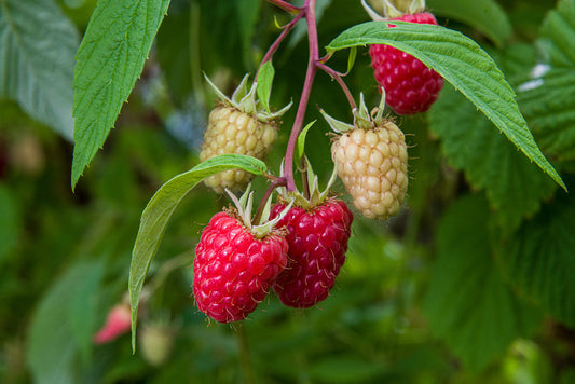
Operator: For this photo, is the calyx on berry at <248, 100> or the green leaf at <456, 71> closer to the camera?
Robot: the green leaf
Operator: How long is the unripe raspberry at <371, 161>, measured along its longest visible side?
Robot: 28 mm
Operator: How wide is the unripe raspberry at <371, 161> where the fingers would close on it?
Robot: 16 mm
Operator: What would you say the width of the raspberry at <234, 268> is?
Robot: 21 mm
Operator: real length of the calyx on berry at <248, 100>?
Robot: 20 mm
